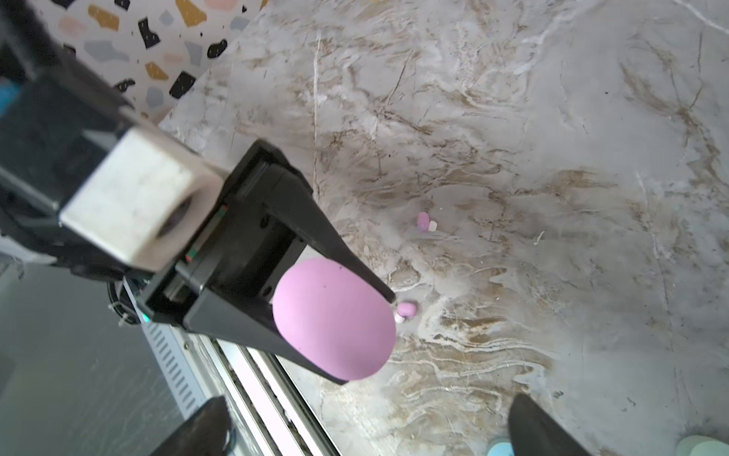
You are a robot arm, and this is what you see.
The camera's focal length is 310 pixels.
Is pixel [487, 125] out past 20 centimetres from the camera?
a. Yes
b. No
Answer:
a.
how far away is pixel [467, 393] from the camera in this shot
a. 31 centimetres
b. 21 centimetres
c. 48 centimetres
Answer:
a.
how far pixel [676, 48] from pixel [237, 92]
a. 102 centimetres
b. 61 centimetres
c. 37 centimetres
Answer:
b.
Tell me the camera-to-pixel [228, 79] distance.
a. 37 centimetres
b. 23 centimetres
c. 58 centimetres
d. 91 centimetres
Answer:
c.
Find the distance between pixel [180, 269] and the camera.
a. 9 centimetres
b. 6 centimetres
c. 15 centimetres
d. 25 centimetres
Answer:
c.
